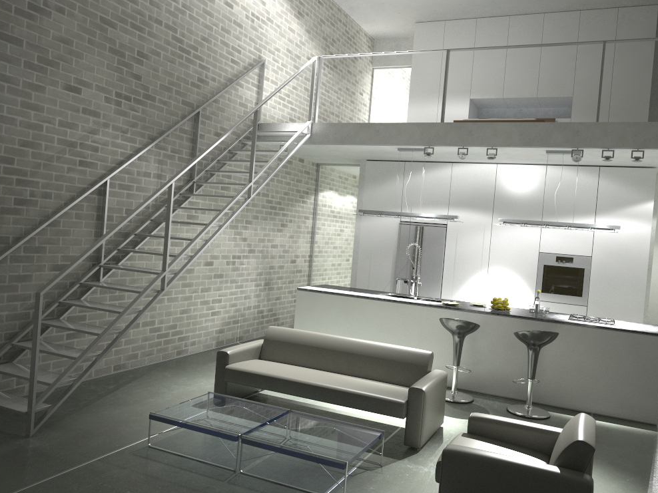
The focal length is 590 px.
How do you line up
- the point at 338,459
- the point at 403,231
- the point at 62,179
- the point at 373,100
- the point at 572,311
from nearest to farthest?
the point at 338,459
the point at 62,179
the point at 572,311
the point at 403,231
the point at 373,100

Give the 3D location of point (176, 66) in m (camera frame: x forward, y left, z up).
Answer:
(7.09, 1.83, 2.16)

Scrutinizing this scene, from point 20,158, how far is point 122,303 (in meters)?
1.99

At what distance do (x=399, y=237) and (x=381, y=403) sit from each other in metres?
4.68

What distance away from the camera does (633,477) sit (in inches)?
187

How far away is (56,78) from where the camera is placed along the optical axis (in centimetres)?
558

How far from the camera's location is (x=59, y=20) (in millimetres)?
5555

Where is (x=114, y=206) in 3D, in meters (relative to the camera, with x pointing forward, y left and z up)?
(6.39, 2.31, 0.43)

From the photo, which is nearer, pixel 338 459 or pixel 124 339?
pixel 338 459

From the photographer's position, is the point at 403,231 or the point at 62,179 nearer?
the point at 62,179

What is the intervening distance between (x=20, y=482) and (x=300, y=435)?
185cm

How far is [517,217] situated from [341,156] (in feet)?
9.54

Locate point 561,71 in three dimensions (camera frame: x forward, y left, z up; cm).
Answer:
(1042, -412, 310)

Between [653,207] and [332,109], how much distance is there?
575cm

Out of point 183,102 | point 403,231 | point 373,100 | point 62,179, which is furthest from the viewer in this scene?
point 373,100

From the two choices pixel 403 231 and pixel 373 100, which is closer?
pixel 403 231

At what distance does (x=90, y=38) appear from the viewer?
590 centimetres

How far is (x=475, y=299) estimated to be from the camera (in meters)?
8.91

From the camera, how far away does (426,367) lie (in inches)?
218

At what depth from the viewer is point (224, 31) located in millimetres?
7876

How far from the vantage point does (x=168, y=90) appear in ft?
22.9

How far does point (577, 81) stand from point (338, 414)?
7710 mm

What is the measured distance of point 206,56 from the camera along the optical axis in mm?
7580
